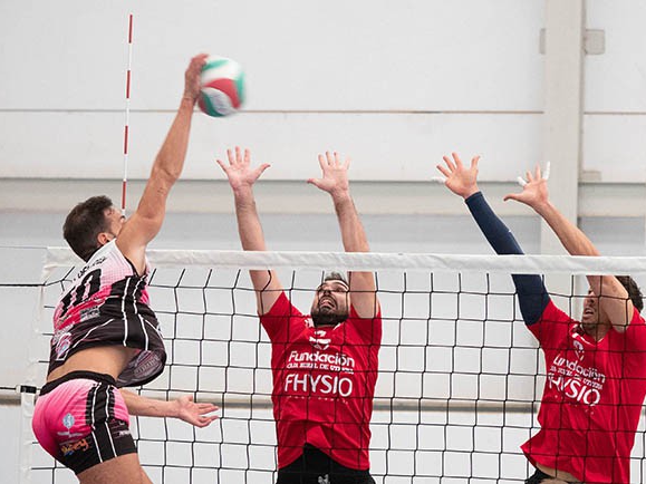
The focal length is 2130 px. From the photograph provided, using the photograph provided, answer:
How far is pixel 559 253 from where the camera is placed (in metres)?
17.5

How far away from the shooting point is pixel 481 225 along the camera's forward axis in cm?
998

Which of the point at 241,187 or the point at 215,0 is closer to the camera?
the point at 241,187

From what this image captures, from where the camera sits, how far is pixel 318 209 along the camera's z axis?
18.3m

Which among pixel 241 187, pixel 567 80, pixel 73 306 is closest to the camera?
pixel 73 306

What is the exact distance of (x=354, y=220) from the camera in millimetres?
10445

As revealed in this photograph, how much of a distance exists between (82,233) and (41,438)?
1257 mm

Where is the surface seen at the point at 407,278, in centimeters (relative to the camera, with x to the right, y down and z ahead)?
(72, 31, 1819)

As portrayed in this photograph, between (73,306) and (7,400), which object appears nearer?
(73,306)

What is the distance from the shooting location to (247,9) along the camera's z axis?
18.7 m

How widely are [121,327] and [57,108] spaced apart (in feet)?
35.0

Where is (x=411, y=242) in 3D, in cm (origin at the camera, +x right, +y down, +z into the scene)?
(76, 0, 1833)

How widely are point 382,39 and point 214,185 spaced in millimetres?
1928

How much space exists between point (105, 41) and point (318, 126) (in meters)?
2.04

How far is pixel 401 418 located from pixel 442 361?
0.66m

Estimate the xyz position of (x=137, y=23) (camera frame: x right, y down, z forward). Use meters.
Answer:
(-1.63, -1.93, 18.82)

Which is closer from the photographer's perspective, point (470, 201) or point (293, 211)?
point (470, 201)

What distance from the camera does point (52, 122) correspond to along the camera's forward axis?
1888 cm

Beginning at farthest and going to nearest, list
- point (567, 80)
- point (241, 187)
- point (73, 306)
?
point (567, 80), point (241, 187), point (73, 306)

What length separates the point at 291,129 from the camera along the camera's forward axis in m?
18.6

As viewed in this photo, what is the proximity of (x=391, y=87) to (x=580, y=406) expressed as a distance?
924 cm

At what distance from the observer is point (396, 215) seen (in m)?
18.3

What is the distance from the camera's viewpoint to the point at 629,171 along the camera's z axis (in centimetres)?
1793
